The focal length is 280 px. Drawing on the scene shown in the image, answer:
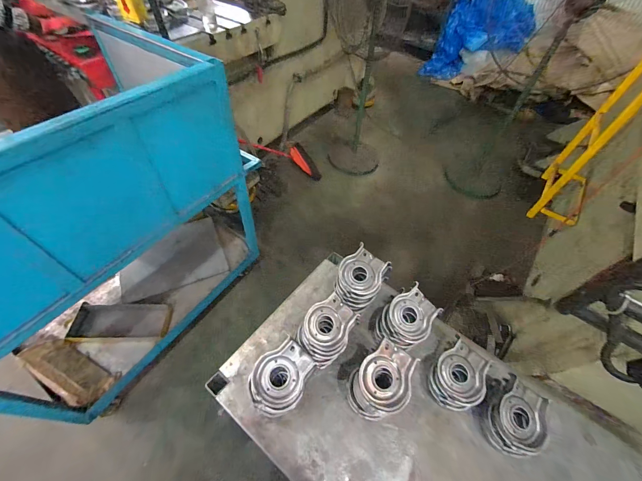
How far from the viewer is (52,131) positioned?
0.590 meters

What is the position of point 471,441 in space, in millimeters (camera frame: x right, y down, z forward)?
(323, 431, 595)

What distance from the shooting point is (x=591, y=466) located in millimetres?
574

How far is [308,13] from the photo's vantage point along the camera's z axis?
1.763 meters

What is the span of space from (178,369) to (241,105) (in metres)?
1.540

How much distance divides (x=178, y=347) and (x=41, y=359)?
49.8 centimetres

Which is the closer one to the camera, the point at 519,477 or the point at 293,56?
the point at 519,477

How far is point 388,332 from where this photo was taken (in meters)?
0.670

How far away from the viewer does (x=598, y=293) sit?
0.428 meters

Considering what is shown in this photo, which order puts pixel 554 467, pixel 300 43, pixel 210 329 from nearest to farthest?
pixel 554 467 → pixel 210 329 → pixel 300 43

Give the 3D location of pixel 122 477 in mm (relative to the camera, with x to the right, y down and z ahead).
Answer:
(-834, 998, 1172)

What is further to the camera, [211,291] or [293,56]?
[293,56]

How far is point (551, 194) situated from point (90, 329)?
2.261m

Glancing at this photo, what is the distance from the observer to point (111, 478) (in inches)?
45.87

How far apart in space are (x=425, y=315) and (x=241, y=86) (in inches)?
63.94

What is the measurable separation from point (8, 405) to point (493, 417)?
1.317m

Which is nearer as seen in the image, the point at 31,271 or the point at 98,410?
the point at 31,271

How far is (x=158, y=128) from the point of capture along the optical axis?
0.768 meters

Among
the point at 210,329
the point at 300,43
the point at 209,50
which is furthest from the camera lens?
the point at 300,43

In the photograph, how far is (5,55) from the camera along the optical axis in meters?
1.106

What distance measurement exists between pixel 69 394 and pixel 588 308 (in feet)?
5.208

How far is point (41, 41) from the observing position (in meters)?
1.321

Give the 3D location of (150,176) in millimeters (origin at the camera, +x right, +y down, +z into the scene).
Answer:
(-498, -187, 815)
